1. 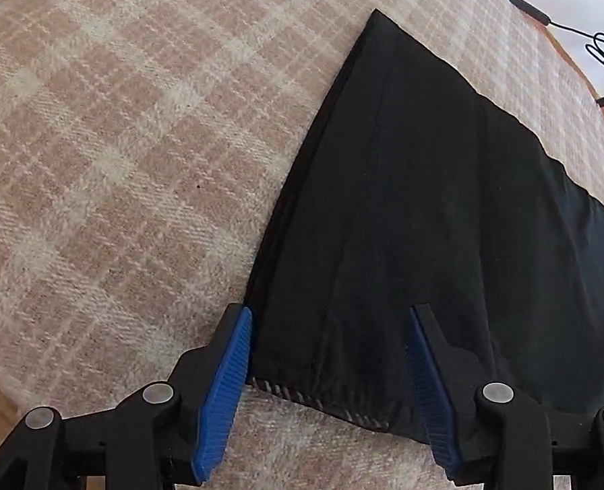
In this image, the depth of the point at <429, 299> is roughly 6.1 inches.
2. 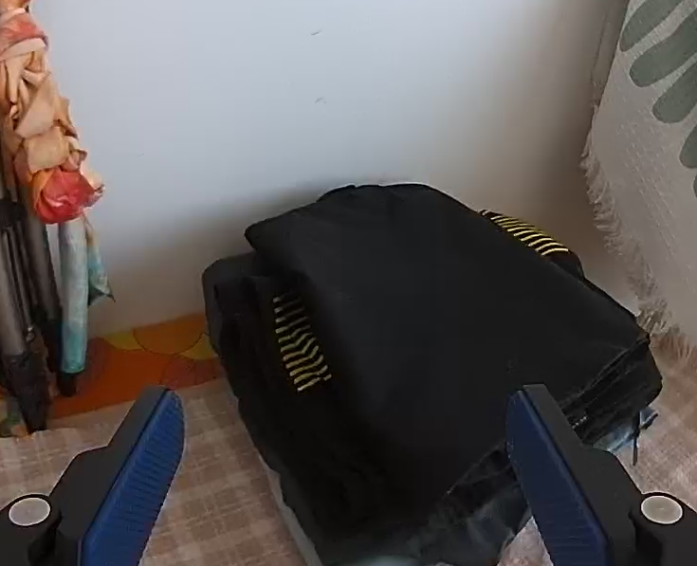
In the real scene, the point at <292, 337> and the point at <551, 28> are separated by 15.4 inches, point to point.
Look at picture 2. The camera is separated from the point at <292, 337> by 14.5 inches.
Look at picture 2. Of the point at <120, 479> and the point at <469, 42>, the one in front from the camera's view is the point at <120, 479>.
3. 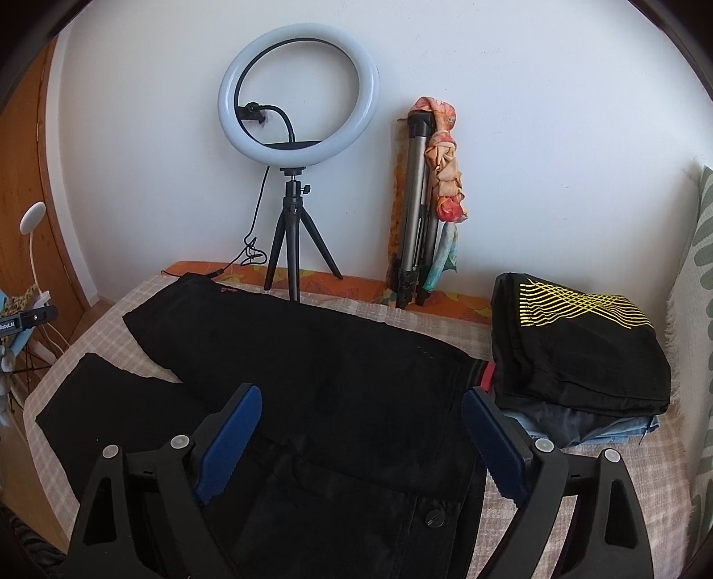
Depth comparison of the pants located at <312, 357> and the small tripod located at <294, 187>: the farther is the small tripod.
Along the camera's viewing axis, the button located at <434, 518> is 6.6 inches out.
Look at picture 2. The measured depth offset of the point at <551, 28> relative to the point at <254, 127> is 3.3 inches.
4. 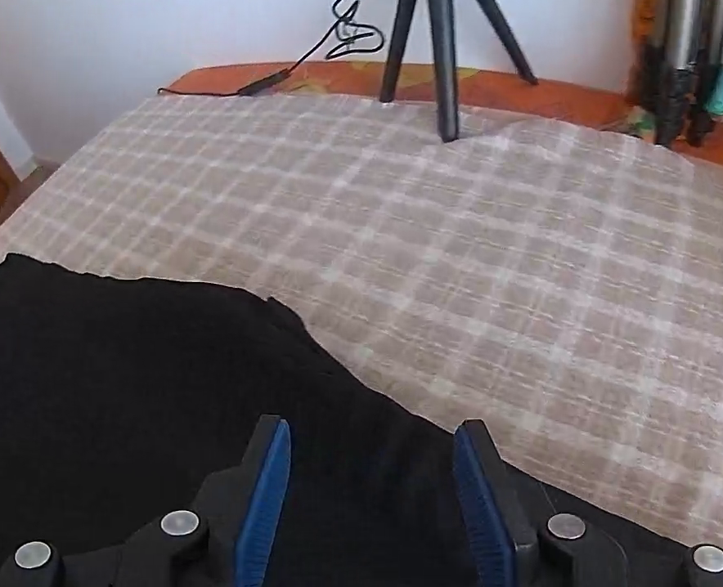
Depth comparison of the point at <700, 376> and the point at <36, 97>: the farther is the point at <36, 97>.
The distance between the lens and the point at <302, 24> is 21.3 inches.
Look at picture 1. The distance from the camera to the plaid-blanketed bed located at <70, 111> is 4.7 inches.
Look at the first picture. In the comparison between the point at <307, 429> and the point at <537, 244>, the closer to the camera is the point at <307, 429>.
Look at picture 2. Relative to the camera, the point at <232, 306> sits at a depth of 15.3 inches.
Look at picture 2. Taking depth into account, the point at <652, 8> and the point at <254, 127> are 15.1 inches apart.
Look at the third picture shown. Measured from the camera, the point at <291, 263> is 16.9 inches away.
